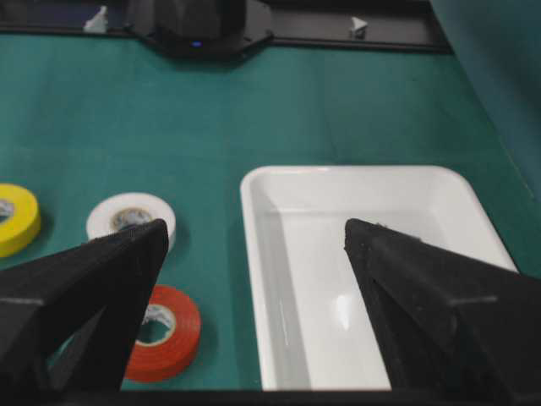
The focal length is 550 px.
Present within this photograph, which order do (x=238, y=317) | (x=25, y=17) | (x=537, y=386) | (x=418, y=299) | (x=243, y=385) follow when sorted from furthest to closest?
(x=25, y=17), (x=238, y=317), (x=243, y=385), (x=418, y=299), (x=537, y=386)

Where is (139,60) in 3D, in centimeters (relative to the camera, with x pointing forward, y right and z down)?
(70.7, -16.5, -19.4)

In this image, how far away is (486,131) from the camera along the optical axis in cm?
66.8

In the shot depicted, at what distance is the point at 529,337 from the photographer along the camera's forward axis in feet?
0.256

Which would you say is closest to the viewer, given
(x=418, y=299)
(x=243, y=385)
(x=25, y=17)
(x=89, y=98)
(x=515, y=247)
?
(x=418, y=299)

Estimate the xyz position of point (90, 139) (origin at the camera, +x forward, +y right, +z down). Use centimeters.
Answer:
(58.2, -18.8, -7.6)

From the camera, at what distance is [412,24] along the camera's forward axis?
0.861m

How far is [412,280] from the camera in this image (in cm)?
10.2

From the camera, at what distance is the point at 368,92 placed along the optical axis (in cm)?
70.6

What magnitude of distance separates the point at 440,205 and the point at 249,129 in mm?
225

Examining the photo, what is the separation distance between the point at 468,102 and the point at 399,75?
98 mm

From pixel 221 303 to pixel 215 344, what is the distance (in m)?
0.039

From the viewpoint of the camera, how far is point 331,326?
1.440 feet

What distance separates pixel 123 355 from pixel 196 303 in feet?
1.062

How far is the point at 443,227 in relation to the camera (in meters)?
0.535

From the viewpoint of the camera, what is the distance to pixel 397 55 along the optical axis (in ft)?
2.581

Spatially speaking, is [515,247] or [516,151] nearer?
[515,247]

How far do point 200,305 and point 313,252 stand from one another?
115 mm

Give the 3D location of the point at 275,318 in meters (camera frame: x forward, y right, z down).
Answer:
(0.429, 0.006, 0.084)

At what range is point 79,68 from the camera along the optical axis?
0.678m

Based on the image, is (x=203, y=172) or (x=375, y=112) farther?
(x=375, y=112)

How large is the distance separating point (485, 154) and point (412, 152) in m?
0.089

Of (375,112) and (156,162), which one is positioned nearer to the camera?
(156,162)
